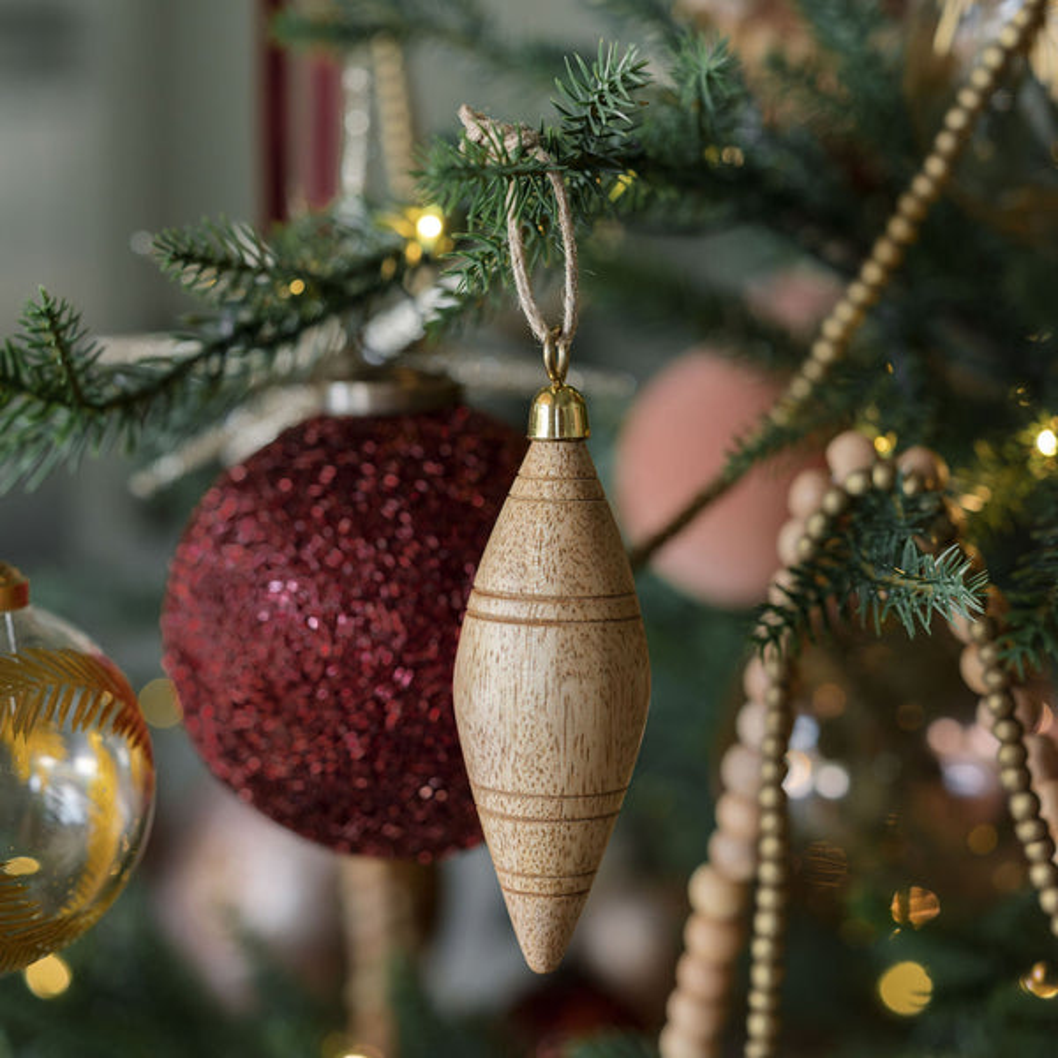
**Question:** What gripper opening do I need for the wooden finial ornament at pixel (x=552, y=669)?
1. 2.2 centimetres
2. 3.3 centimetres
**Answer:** 2.

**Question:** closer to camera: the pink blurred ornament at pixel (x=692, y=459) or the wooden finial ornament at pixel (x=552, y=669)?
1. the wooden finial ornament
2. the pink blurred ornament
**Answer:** 1.

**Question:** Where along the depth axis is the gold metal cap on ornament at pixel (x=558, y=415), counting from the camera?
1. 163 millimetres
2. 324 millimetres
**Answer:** 2.

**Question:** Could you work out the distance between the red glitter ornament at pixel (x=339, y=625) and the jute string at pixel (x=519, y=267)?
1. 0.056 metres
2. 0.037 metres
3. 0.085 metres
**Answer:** 3.

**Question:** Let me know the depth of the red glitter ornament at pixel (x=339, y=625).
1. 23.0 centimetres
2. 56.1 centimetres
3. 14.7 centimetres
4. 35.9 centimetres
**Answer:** 4.

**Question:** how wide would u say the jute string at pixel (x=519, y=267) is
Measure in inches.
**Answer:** 0.5 inches

